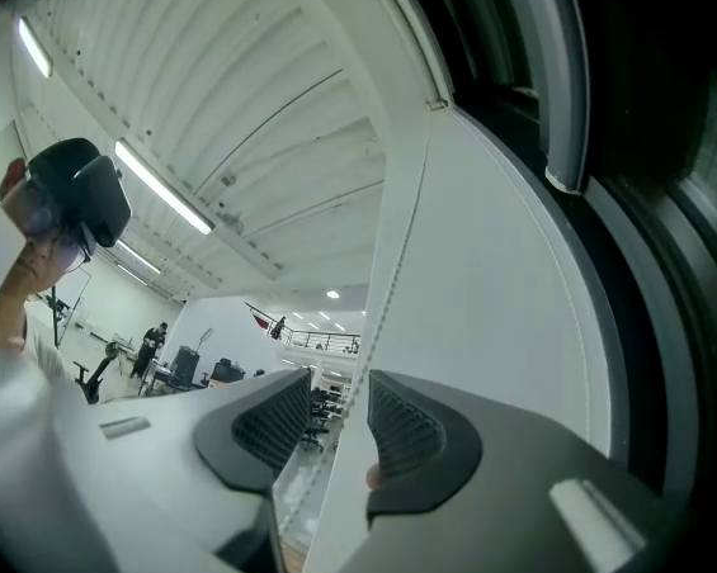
Taking the surface at 277,287 as the reference, the surface at 223,290 is farther away by 0.58 m.
From the lens, the surface at 263,431 is about 0.06 m away.
In the real scene, the surface at 263,431 and the surface at 187,279 are separated by 4.60 m, point to point.
The distance from the camera to the surface at 293,150 is 1.04 m.
The surface at 259,208 is at a depth of 1.51 m.
